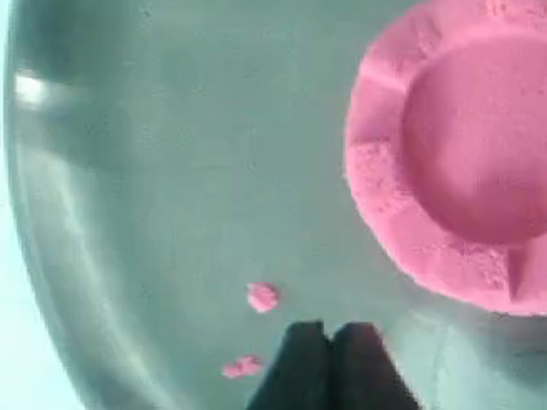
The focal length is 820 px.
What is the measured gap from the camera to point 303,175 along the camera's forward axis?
197mm

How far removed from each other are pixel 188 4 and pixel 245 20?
0.016 m

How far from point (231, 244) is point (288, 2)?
0.062m

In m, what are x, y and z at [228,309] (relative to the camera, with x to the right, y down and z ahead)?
(-0.011, 0.025, 0.201)

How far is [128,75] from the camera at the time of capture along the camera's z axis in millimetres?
212

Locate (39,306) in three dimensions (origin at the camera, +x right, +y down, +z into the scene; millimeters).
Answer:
(-60, 26, 216)

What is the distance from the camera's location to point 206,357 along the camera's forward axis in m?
0.201

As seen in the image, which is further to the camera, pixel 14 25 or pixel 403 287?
pixel 14 25

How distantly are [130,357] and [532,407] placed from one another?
0.094 metres

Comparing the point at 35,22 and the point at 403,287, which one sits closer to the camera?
the point at 403,287

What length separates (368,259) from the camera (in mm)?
190

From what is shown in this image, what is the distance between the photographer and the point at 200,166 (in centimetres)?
20.6

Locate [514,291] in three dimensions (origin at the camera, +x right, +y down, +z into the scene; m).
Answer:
(0.046, 0.016, 0.155)

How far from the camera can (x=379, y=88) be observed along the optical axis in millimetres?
164

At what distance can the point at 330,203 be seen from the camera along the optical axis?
19.5 centimetres

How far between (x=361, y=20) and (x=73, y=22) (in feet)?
0.244

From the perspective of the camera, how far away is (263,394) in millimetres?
95

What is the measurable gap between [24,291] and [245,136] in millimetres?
74

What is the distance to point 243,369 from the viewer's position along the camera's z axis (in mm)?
198

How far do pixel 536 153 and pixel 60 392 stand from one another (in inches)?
5.30
